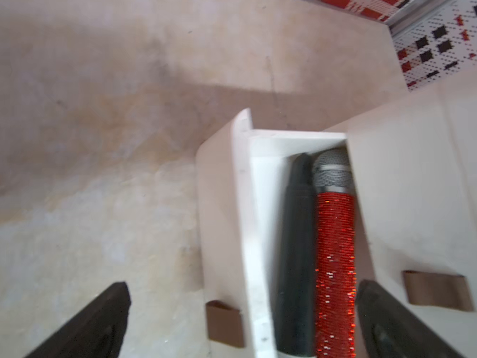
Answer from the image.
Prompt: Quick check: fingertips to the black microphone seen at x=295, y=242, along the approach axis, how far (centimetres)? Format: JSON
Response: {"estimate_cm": 10.6}

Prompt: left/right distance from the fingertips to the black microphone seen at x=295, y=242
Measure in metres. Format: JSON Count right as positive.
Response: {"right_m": 0.049}

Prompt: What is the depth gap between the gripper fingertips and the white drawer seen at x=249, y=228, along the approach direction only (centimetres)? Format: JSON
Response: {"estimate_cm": 5.8}

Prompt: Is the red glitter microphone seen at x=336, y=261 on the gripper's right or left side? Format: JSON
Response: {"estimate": "right"}

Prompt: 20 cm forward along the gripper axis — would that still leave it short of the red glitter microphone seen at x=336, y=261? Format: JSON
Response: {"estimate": false}

